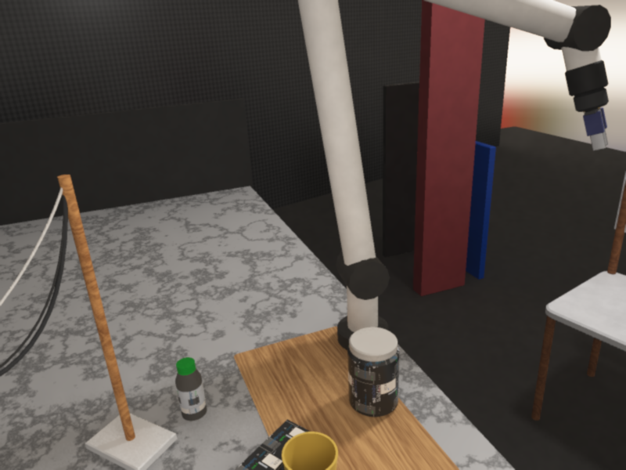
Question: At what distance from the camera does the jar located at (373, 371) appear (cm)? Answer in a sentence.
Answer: I'd say 77.7 centimetres.

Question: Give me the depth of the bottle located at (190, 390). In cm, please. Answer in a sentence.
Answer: Its depth is about 81.2 centimetres.

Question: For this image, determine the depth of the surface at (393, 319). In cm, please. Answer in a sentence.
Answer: I'd say 244.8 centimetres.

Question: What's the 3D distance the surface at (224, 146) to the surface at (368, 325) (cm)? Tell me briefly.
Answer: About 118.6 centimetres.

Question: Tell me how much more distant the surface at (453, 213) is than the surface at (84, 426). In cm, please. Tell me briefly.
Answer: Around 167.9 centimetres, I think.

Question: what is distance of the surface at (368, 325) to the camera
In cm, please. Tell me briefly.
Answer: Roughly 97.3 centimetres.

